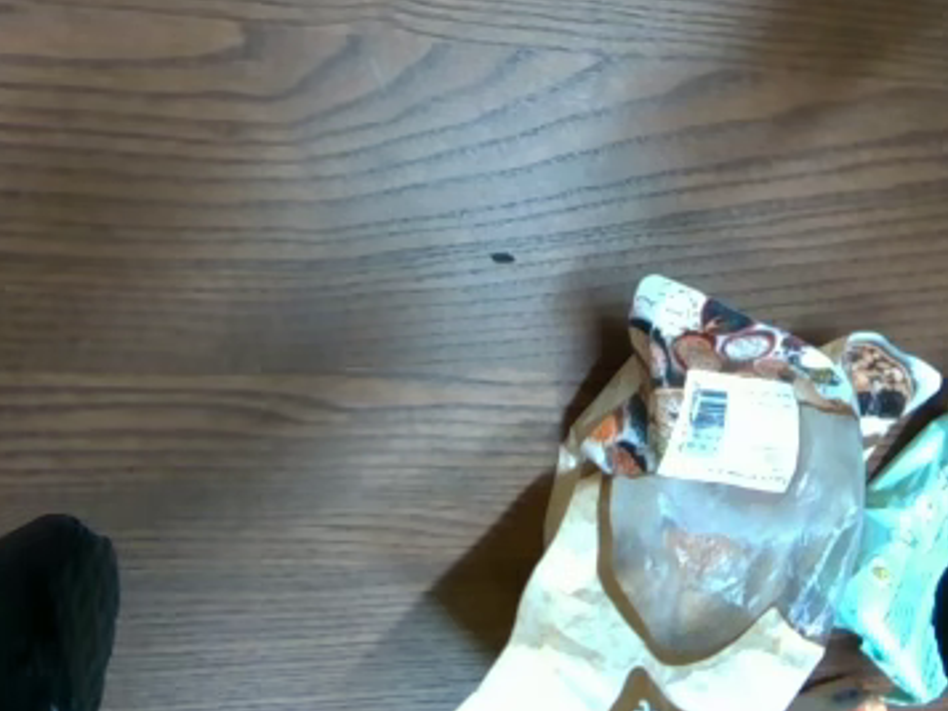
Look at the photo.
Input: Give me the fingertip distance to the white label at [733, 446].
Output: 21.0cm
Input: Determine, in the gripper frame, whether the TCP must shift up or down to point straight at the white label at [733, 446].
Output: down
